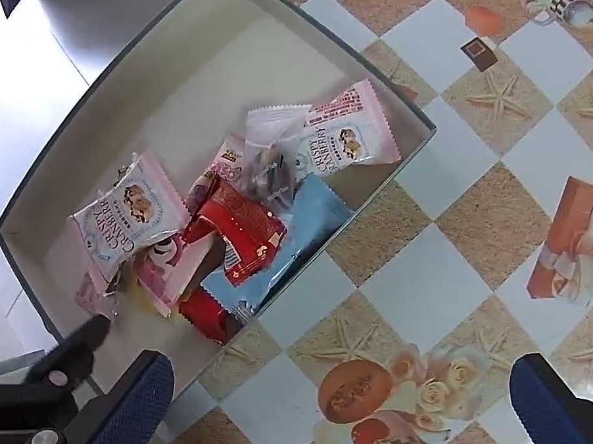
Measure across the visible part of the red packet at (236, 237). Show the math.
Real size ≈ 4.9 cm
Edges: (199, 212), (271, 261)
Apparent size = √((271 − 199)² + (261 − 212)²) = 87 px
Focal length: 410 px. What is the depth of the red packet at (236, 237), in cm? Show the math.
Depth = focal length × real size ÷ apparent size = 410 × 4.9 ÷ 87 = 23.1 cm
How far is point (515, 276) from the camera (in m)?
0.227
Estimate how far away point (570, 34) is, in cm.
23.9
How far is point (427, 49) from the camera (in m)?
0.242
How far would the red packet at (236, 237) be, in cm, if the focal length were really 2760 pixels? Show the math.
Depth = focal length × real size ÷ apparent size = 2760 × 4.9 ÷ 87 = 155.4 cm
